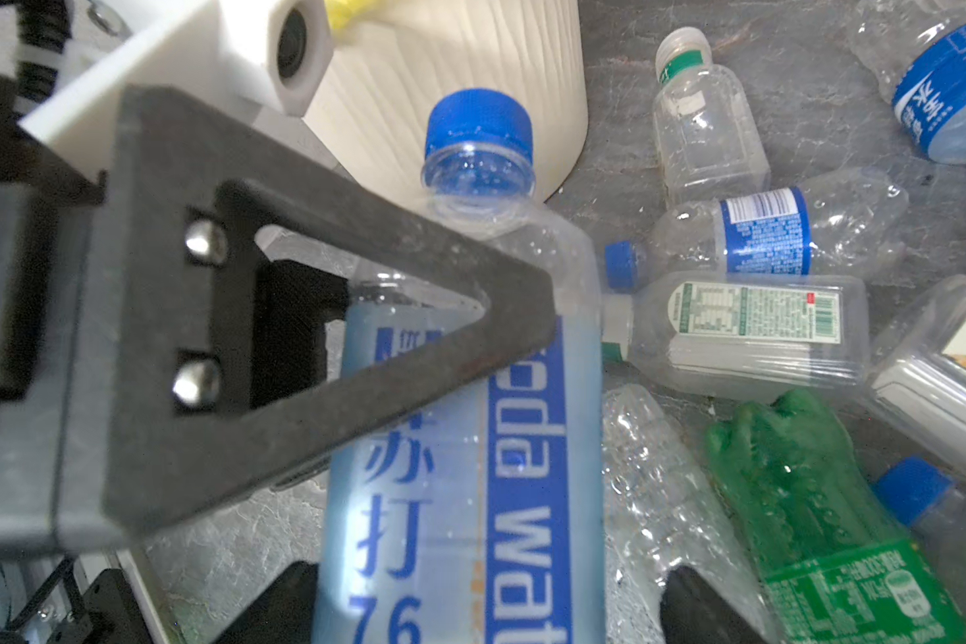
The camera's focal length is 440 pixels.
Does a push to the right in the image carry the green bottle seen at (878, 633) away from or toward the blue-capped bottle seen at (461, 573)?
Answer: away from
Which way, right or left, would the green bottle seen at (878, 633) travel in the picture if someone kicked it straight away from the blue-capped bottle seen at (461, 573)?
Answer: right
